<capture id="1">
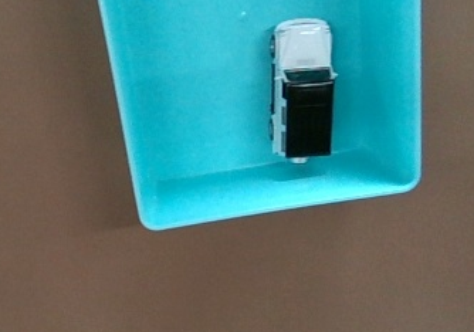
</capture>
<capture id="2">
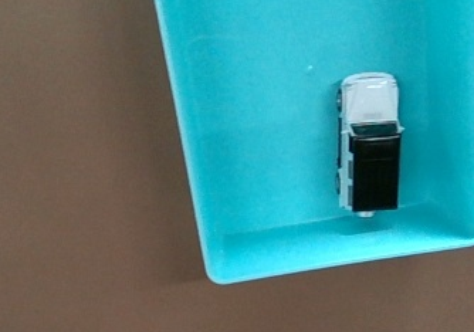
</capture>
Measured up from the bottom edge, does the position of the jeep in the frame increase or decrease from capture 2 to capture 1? increase
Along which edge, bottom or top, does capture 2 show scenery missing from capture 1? top
